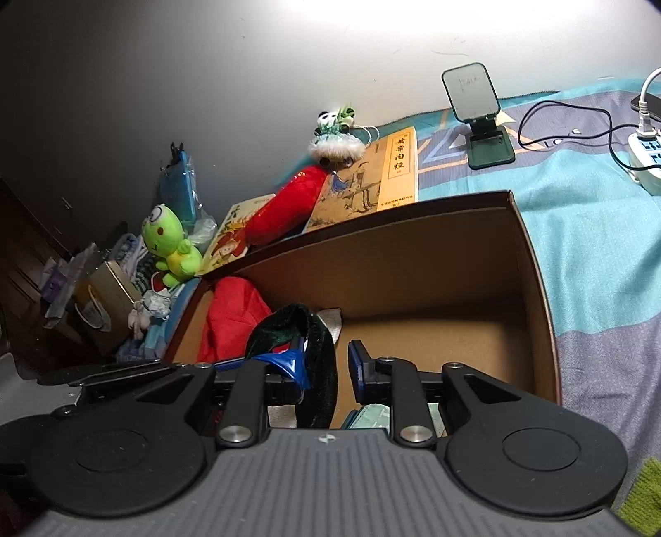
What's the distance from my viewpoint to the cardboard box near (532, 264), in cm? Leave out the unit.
13.6
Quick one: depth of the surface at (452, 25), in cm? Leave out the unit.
35.0
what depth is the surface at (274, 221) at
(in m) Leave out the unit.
0.519
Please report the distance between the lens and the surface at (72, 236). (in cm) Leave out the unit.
140.3
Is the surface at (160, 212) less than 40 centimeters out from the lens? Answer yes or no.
no
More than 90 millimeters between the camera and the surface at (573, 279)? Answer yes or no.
yes
